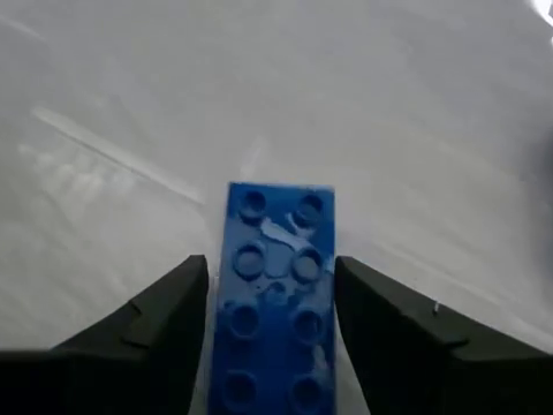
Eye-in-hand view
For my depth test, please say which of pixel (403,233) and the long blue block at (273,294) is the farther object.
pixel (403,233)
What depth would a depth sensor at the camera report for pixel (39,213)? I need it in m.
around 0.130 m
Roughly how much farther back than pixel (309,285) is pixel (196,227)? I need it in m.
around 0.026 m
